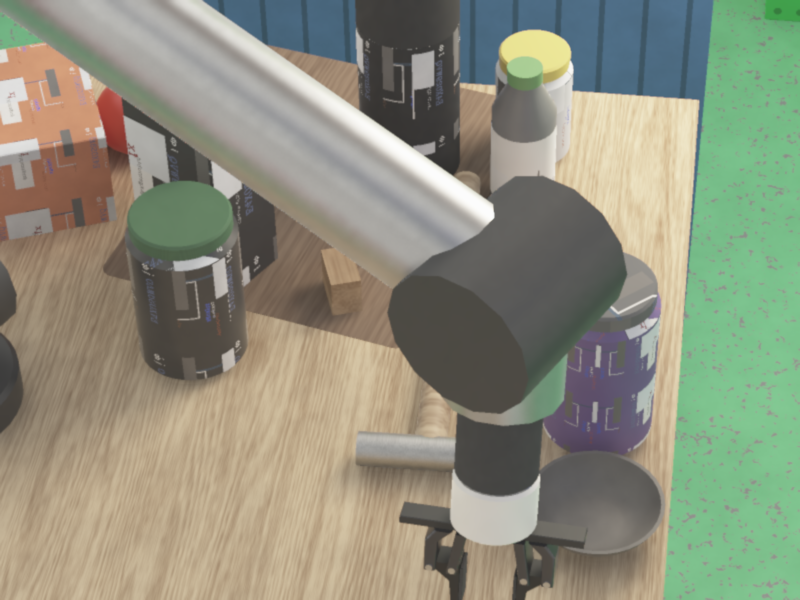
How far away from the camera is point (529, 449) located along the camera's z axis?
1.388m

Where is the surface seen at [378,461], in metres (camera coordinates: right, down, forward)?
(-0.016, 0.123, 1.711)

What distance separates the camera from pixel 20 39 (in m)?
3.437

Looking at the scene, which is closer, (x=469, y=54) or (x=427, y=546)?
(x=427, y=546)

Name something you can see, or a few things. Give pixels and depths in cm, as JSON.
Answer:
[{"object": "bowl", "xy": [601, 500], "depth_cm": 169.2}]

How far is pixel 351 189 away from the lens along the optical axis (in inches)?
52.19

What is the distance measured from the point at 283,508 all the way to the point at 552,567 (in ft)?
1.052

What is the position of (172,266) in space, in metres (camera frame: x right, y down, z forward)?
(-0.174, -0.026, 1.710)

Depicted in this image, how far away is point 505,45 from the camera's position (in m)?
1.935

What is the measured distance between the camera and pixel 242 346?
1.803 m

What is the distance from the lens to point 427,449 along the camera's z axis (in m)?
1.705

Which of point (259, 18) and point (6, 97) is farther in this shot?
point (259, 18)

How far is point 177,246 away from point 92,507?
208mm

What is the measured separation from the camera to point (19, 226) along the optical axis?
1.919 meters

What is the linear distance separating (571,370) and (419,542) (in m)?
0.171

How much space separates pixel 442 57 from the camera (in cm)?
187.6

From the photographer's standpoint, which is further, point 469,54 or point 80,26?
point 469,54

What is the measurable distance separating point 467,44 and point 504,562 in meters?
0.947
